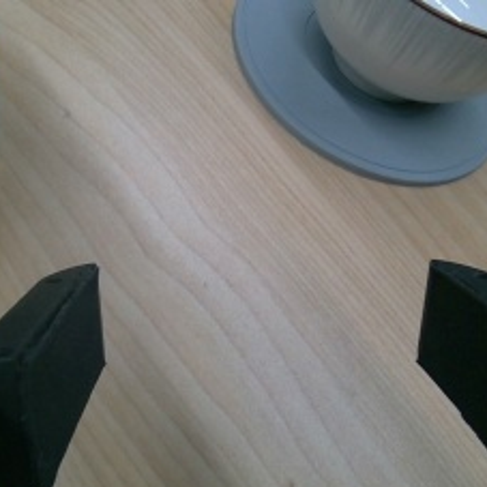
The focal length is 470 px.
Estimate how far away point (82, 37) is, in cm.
21.2
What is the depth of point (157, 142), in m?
0.20
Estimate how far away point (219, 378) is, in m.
0.16
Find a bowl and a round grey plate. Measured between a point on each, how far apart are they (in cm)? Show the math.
Bowl: at (423, 50), depth: about 18.3 cm
Round grey plate: at (412, 144), depth: about 22.9 cm
Gap in the image plane: about 3.0 cm
Depth gap = 22.9 - 18.3 = 4.6 cm
Total distance = sqrt(gap in the image plane^2 + depth gap^2) = sqrt(3.0^2 + 4.6^2) = 5.5 cm
